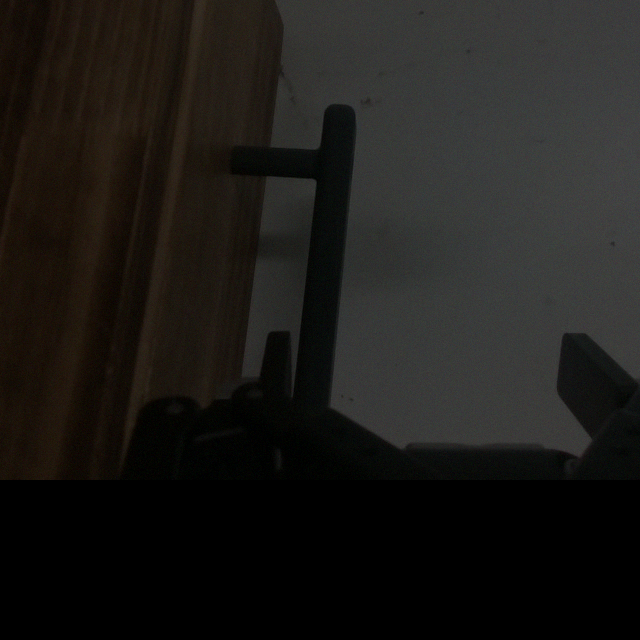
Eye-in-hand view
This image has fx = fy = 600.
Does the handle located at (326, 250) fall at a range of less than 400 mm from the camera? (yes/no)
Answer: yes
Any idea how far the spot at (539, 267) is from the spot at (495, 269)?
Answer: Close to 21 mm.
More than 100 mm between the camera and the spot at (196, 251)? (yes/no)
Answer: yes
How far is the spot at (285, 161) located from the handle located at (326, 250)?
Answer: It comes to 46 mm.
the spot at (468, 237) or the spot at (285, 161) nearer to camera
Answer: The spot at (285, 161), it seems.
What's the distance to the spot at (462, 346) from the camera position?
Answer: It's about 299 mm away.
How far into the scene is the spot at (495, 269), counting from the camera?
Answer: Depth: 305 mm.
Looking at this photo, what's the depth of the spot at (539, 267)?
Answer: About 302 mm.
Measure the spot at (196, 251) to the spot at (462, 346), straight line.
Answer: Approximately 142 mm.
